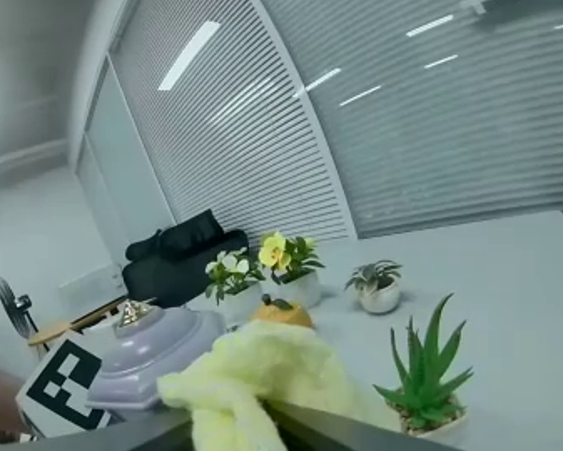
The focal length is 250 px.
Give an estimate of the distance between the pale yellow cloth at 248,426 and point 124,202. 2.395 m.
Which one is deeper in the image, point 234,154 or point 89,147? Point 89,147.
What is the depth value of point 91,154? 2.248 m.
